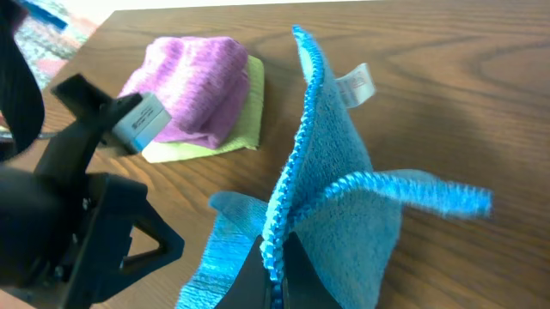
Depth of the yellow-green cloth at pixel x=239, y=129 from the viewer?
319 millimetres

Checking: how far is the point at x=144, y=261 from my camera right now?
192 millimetres

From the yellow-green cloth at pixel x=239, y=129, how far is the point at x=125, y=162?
197 millimetres

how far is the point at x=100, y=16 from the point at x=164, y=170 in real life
715 millimetres

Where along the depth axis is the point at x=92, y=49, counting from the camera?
646 millimetres

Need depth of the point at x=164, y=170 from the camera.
363 millimetres

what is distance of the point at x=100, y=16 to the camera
809 millimetres

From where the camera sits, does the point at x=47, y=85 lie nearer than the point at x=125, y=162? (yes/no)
no

